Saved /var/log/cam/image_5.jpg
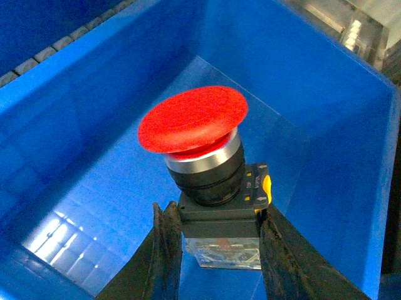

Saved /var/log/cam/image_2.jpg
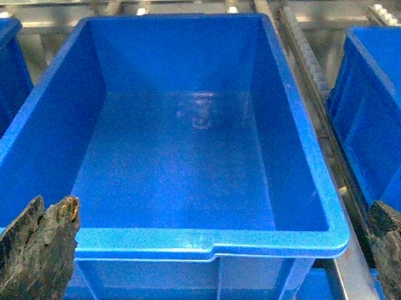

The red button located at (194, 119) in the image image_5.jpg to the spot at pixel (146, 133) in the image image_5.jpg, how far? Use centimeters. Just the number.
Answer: 1.7
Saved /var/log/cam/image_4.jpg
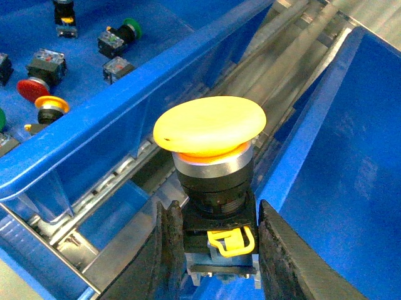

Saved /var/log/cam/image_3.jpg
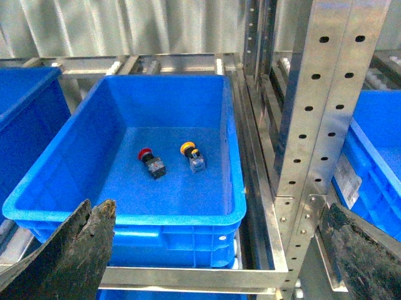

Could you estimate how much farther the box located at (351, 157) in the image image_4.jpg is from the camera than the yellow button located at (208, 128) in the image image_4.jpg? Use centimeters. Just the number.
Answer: 41.4
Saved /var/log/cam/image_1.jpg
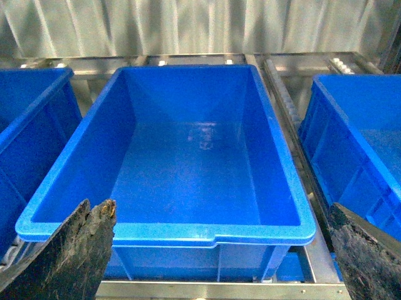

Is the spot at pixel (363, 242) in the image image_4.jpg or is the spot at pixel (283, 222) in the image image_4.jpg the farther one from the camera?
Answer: spot at pixel (363, 242) in the image image_4.jpg
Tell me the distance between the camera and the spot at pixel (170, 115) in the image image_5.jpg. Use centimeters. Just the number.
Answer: 8.4
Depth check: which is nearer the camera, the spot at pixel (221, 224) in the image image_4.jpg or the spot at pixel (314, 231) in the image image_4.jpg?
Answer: spot at pixel (221, 224) in the image image_4.jpg
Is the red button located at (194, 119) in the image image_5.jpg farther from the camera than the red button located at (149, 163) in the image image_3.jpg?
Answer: Nope.
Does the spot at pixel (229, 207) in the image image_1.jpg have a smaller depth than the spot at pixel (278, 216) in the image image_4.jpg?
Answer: Nope.
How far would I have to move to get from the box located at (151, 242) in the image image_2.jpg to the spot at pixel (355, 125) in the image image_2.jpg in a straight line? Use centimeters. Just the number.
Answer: 41.5
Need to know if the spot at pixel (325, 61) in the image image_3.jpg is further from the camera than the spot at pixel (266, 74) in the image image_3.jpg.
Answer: Nope.
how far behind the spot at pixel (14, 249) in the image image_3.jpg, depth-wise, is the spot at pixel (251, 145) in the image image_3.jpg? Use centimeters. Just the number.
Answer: 17.2
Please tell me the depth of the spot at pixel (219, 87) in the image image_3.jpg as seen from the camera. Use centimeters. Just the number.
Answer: 69.7
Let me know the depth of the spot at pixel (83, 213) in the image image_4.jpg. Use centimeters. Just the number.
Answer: 30.2
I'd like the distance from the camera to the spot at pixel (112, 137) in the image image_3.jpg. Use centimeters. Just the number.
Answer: 68.3
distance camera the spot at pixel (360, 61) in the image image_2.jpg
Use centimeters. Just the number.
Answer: 53.4
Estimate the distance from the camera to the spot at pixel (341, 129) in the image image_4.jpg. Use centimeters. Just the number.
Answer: 49.9
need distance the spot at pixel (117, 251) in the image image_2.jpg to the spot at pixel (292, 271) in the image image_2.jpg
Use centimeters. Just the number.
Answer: 16.8
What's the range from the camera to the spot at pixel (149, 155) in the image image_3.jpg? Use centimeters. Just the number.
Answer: 62.0
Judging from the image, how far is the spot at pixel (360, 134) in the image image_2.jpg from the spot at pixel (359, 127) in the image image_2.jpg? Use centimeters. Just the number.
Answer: 1.2
